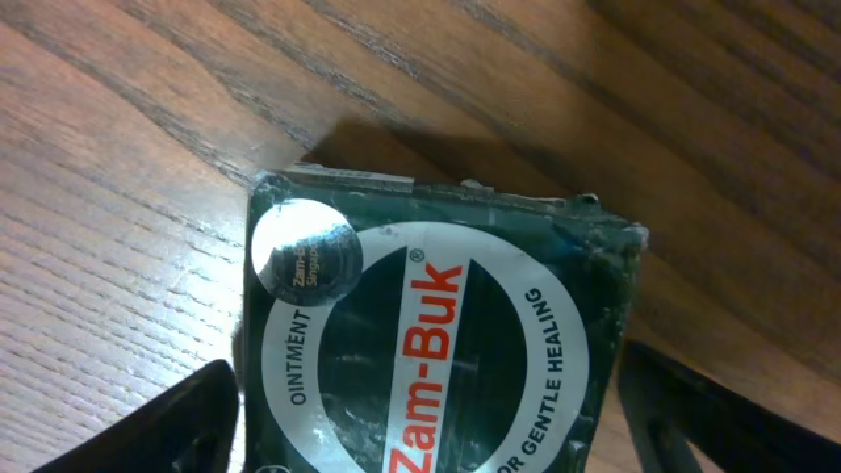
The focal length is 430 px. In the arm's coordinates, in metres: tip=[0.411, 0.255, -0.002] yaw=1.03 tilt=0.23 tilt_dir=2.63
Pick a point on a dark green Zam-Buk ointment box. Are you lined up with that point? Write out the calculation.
Dark green Zam-Buk ointment box: at (434, 327)
Spot straight below the gripper: (415, 391)
Error right in the picture: about 0.003 m
Error up in the picture: about 0.025 m
Picture right, in the arm's axes = (cos(yaw), sin(yaw)) = (cos(1.03), sin(1.03)) = (0.515, 0.857)
Picture up, in the arm's axes = (-sin(yaw), cos(yaw)) = (-0.857, 0.515)
Move = error right * picture right + error up * picture up = 0.003 * (0.515, 0.857) + 0.025 * (-0.857, 0.515) = (-0.020, 0.015) m
Target = tip + move = (0.411, 0.255) + (-0.020, 0.015) = (0.391, 0.270) m
Distance to move = sqrt((-0.020)^2 + 0.015^2) = 0.025 m
Lined up (within 0.02 m)? 0.025 >= 0.02, so no
